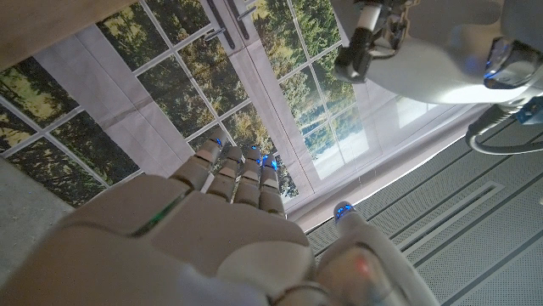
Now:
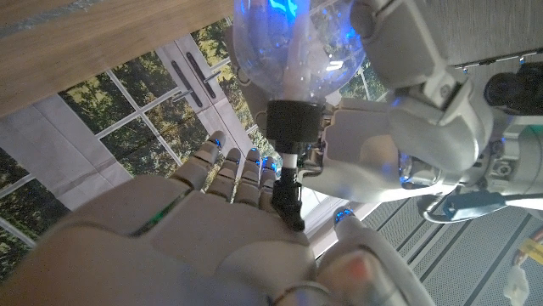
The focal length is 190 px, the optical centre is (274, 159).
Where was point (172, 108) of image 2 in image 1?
[205, 48]
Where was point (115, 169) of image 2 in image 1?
[152, 108]
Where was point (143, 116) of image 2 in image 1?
[176, 54]
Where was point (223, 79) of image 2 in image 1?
[258, 17]
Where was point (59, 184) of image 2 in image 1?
[105, 118]
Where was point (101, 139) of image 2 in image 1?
[138, 77]
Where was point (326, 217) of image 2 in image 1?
[349, 178]
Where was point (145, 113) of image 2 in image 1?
[178, 52]
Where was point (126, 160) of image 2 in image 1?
[162, 100]
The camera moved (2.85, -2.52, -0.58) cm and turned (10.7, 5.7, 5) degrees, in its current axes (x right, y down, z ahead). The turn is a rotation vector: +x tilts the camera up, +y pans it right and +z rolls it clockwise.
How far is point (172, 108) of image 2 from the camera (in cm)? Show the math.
In image 1: (205, 48)
Lens distortion: small, but non-square pixels can throw off triangulation
Depth ~ 52.3 cm
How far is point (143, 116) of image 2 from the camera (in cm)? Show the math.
In image 1: (176, 54)
Lens distortion: small, but non-square pixels can throw off triangulation
Depth ~ 50.2 cm
